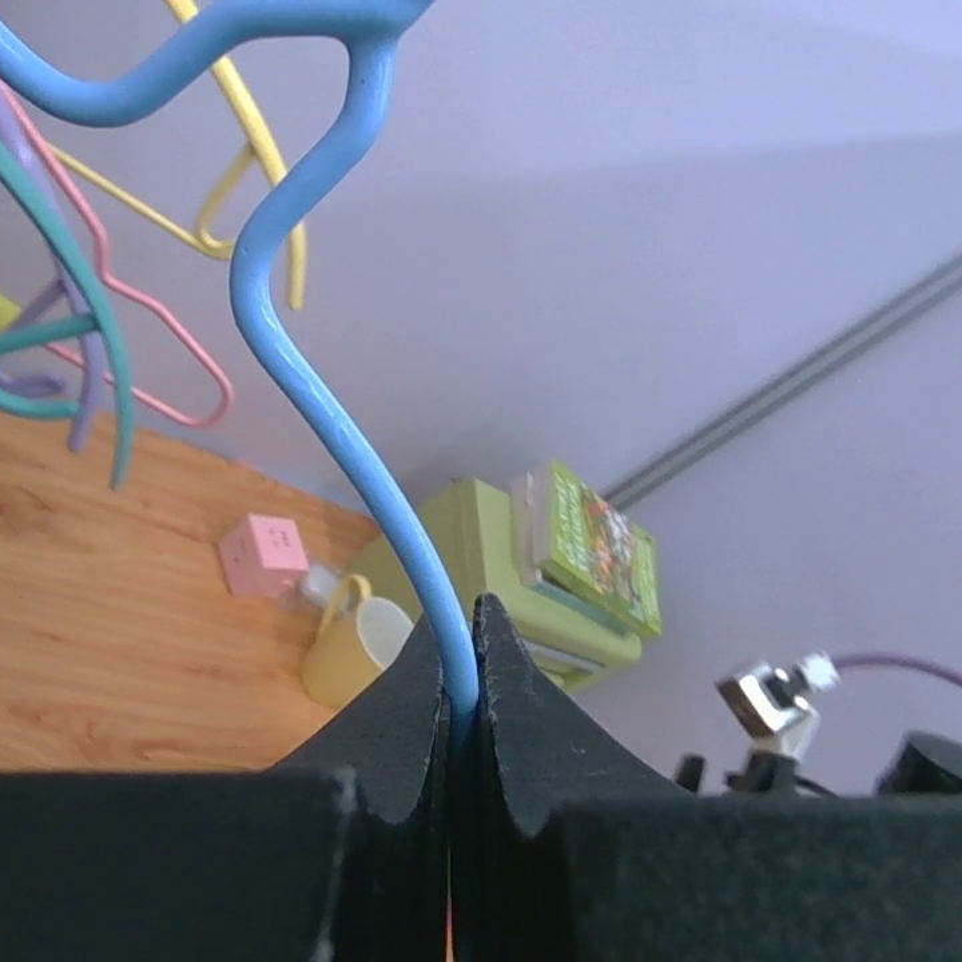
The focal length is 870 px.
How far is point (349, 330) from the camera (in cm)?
87.0
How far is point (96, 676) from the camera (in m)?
0.70
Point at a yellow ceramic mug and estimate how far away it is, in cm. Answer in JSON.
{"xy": [368, 625], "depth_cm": 83.0}
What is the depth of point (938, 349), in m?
0.96
